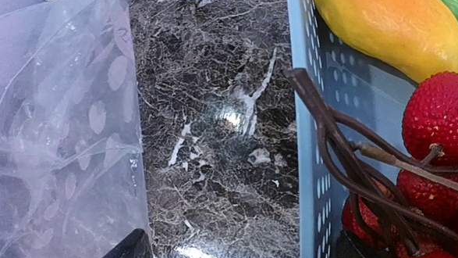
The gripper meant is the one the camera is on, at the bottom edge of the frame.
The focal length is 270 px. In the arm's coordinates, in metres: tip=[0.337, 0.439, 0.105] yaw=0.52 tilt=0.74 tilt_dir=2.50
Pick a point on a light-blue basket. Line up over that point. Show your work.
Light-blue basket: at (360, 86)
Spot straight below the gripper: (287, 211)
Error right in the picture ≈ 0.055 m
Error up in the picture ≈ 0.085 m
Picture right, in the arm's axes = (cos(yaw), sin(yaw)) = (cos(0.52), sin(0.52)) = (0.868, 0.497)
Picture up, in the arm's axes = (-sin(yaw), cos(yaw)) = (-0.497, 0.868)
Move = error right × picture right + error up × picture up = 0.055 × (0.868, 0.497) + 0.085 × (-0.497, 0.868) = (0.005, 0.101) m
New position = tip + move = (0.337, 0.439) + (0.005, 0.101) = (0.342, 0.540) m
Distance to move = √(0.005² + 0.101²) = 0.101 m
Lined up already (within 0.02 m)? 0.101 ≥ 0.02, so no
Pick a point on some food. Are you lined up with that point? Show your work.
Food: at (367, 2)
Spot straight below the gripper: (287, 211)
Error right in the picture ≈ 0.062 m
Error up in the picture ≈ 0.120 m
Picture right, in the arm's axes = (cos(yaw), sin(yaw)) = (cos(0.52), sin(0.52)) = (0.868, 0.497)
Picture up, in the arm's axes = (-sin(yaw), cos(yaw)) = (-0.497, 0.868)
Move = error right × picture right + error up × picture up = 0.062 × (0.868, 0.497) + 0.120 × (-0.497, 0.868) = (-0.006, 0.135) m
New position = tip + move = (0.337, 0.439) + (-0.006, 0.135) = (0.331, 0.574) m
Distance to move = √((-0.006)² + 0.135²) = 0.135 m
Lined up (within 0.02 m)? 0.135 ≥ 0.02, so no
